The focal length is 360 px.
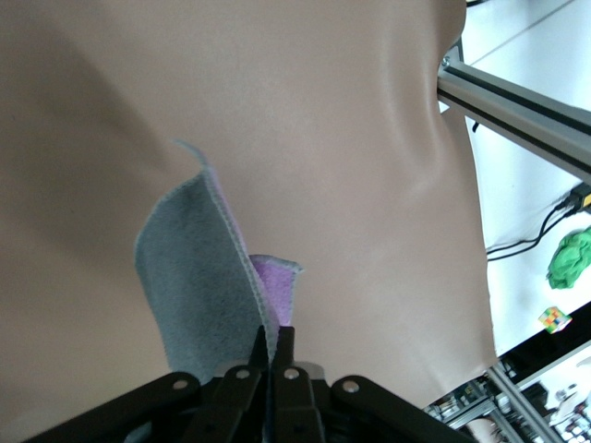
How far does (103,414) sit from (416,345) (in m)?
0.974

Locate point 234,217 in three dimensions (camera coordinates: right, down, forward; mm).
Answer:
(-87, -11, 486)

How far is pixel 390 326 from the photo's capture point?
83.8cm

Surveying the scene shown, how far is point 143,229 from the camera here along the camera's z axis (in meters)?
0.276

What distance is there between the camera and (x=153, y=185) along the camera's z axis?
0.417m

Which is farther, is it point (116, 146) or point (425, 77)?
point (425, 77)

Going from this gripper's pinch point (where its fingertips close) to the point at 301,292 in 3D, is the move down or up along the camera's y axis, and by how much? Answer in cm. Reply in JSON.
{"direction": "down", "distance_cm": 5.6}

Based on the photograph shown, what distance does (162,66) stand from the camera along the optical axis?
34.8 centimetres

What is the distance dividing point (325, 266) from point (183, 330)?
40.8cm

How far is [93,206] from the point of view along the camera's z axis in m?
0.407

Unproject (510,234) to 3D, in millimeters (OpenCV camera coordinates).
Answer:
(471, 21, 791)

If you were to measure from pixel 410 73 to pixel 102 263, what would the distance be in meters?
0.457

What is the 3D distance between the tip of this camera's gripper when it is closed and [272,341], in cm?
2.4

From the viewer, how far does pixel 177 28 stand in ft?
1.091

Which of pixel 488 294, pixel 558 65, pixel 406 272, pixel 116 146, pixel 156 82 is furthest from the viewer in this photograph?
pixel 488 294

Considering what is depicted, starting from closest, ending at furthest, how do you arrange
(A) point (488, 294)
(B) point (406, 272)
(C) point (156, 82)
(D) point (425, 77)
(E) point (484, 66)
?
(C) point (156, 82) < (D) point (425, 77) < (E) point (484, 66) < (B) point (406, 272) < (A) point (488, 294)

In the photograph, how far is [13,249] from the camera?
1.326 ft

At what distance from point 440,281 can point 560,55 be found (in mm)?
466

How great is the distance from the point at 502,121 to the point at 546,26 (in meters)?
0.223

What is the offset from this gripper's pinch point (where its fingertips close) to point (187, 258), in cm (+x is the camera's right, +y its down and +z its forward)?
(-6.3, -4.0, 7.2)

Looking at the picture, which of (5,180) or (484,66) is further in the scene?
(484,66)

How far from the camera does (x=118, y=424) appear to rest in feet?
0.307

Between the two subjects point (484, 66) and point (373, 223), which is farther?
point (373, 223)

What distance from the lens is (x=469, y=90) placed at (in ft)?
1.353

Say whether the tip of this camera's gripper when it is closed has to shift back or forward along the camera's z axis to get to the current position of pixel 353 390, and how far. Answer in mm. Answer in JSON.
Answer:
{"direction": "back", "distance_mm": 56}

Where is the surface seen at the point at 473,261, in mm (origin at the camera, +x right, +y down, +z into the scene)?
(389, 81, 793)

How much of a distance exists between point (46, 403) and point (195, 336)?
0.550 metres
